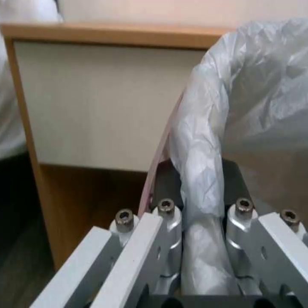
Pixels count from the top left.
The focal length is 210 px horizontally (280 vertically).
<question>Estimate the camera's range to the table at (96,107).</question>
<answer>12.6 in, roughly.</answer>
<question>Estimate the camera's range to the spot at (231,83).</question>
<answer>5.2 in, roughly.</answer>
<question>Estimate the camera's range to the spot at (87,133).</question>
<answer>13.3 in, roughly.</answer>
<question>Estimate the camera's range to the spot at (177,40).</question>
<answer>10.1 in, roughly.</answer>
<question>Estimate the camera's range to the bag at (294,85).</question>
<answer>5.5 in, roughly.</answer>
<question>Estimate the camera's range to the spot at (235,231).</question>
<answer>3.5 in, roughly.</answer>
